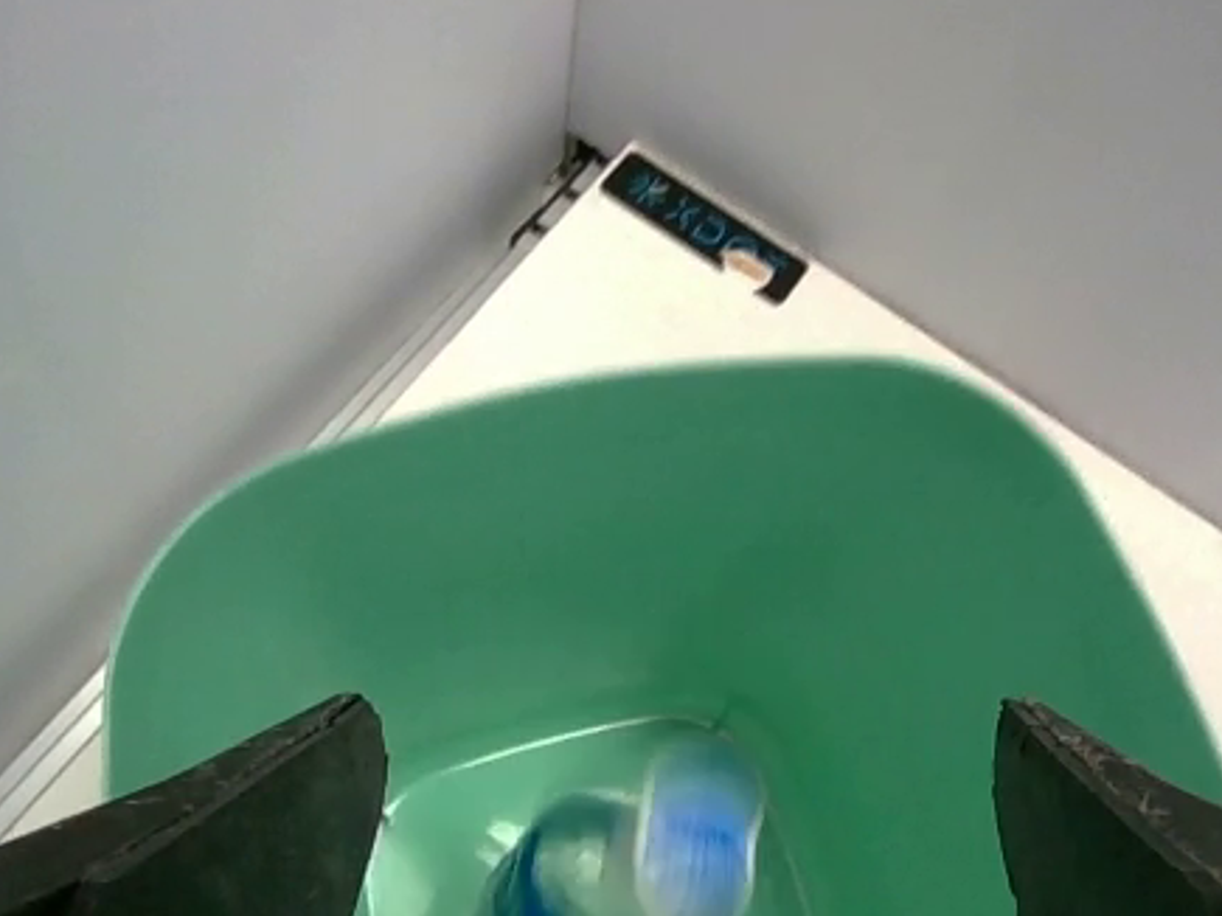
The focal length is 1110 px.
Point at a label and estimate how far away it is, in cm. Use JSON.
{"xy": [703, 226], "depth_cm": 56.4}
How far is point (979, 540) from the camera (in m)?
0.28
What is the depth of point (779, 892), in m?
0.45
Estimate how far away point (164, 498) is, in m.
0.45
